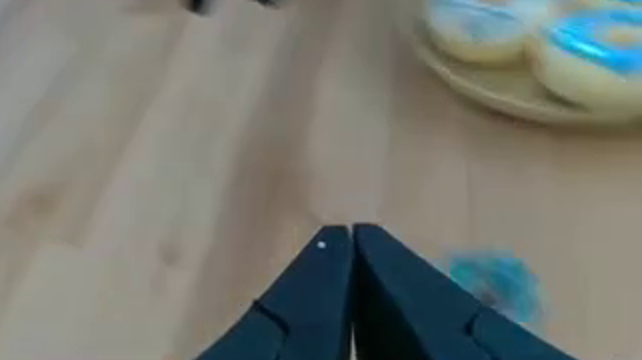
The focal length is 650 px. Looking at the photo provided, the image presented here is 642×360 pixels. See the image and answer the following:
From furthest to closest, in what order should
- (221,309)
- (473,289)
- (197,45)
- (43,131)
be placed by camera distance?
1. (197,45)
2. (43,131)
3. (221,309)
4. (473,289)

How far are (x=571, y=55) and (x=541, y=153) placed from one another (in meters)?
0.053

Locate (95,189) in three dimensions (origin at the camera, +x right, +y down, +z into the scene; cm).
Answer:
(-12.8, 0.5, 36.1)

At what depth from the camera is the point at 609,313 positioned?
0.912 feet

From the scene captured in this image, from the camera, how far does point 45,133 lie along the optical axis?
1.308 ft

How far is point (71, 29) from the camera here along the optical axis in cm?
47.7

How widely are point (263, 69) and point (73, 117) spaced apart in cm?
12.5

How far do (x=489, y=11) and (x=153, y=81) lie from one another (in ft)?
0.706

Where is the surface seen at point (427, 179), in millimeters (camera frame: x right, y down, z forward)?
(54, -1, 338)

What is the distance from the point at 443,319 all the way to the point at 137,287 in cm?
26.4

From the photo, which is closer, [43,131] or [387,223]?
[387,223]

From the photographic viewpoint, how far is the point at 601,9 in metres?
0.352

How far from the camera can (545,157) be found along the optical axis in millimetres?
338

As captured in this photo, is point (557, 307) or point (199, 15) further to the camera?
point (199, 15)

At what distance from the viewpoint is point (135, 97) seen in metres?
0.411

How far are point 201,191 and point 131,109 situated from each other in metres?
0.092

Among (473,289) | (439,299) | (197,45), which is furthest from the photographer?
(197,45)

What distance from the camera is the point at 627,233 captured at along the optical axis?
0.303 metres

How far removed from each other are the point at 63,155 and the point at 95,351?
13.9cm

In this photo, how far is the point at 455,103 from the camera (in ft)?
1.225

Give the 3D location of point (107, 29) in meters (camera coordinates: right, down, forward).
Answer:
(-0.160, -0.112, 0.471)

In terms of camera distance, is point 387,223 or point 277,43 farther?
point 277,43

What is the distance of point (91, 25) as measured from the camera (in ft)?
1.560
